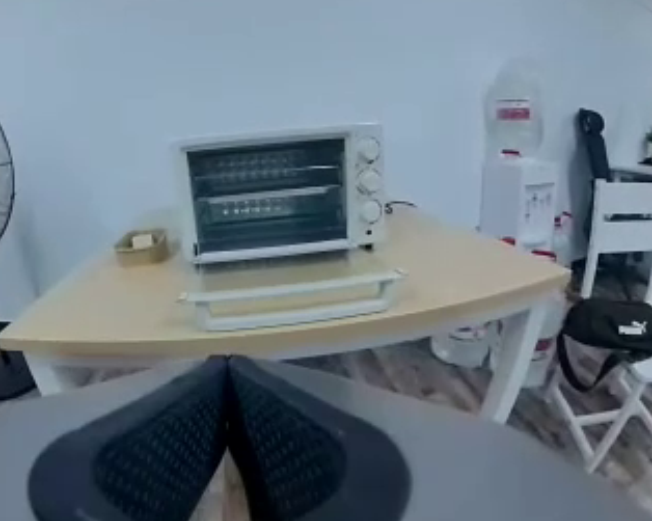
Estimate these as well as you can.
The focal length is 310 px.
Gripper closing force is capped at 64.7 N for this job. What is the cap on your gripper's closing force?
64.7 N
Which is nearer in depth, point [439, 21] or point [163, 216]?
point [163, 216]
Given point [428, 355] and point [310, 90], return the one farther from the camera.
point [428, 355]
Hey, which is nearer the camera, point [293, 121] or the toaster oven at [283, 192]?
the toaster oven at [283, 192]
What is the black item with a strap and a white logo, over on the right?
It is a black bag resting on a white chair.
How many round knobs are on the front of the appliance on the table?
Three knobs
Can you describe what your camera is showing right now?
A white countertop oven sits on a light wooden table against a pale wall, with a small basket beside it, a water dispenser and a white chair to the right, and my dark gripper fingers in front.
